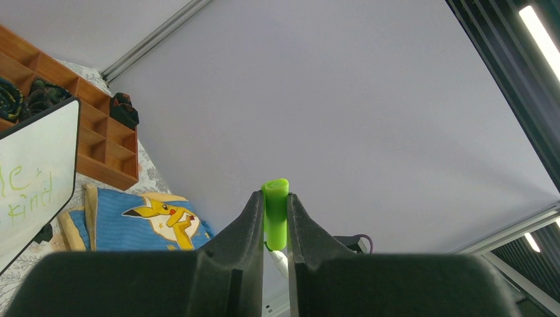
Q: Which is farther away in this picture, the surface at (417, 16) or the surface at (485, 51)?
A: surface at (485, 51)
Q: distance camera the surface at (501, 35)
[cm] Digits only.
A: 223.3
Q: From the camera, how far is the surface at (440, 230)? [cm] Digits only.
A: 81.1
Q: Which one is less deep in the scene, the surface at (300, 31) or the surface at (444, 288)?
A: surface at (444, 288)
